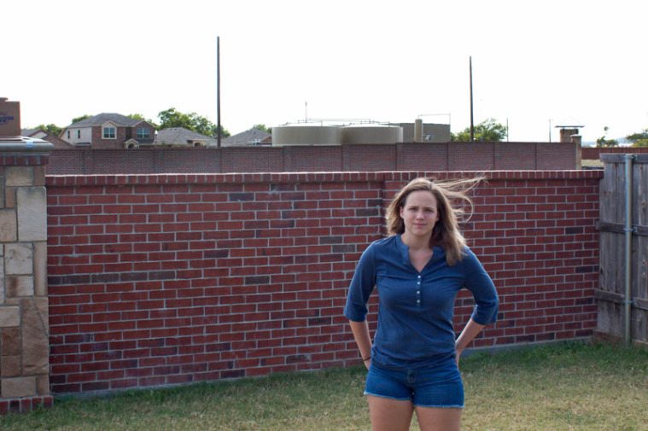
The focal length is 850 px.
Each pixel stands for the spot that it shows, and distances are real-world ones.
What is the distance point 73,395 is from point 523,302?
4.09 meters

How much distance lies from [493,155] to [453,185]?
1721 inches

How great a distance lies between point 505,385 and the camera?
21.8ft

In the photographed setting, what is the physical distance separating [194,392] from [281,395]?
71 cm

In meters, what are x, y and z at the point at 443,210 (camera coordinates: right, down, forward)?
(0.54, -0.02, 3.81)

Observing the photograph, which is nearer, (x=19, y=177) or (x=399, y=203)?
(x=399, y=203)

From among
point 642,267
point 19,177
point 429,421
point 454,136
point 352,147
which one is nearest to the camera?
point 429,421

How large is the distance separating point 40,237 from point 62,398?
127 cm

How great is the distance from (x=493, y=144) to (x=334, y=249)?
135 feet

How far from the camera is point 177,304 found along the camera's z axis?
6.84 metres

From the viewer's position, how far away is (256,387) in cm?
677

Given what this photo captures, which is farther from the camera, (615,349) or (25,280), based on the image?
(615,349)

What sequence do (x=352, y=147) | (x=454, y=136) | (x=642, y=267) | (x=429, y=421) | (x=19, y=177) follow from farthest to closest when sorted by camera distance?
(x=454, y=136) → (x=352, y=147) → (x=642, y=267) → (x=19, y=177) → (x=429, y=421)

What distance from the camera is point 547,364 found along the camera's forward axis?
24.2ft

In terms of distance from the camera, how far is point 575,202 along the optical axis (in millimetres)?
8180

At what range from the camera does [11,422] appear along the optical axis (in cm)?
585

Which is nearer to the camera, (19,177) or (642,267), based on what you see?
(19,177)

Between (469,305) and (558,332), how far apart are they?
109 cm

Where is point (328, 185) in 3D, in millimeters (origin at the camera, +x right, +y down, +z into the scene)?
(37, -256, 7293)

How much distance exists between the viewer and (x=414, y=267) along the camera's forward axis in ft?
12.1

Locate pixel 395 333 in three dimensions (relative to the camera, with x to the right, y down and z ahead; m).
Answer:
(0.31, 0.50, 3.63)

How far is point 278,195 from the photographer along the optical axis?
7.12 metres

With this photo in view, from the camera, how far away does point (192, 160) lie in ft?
134
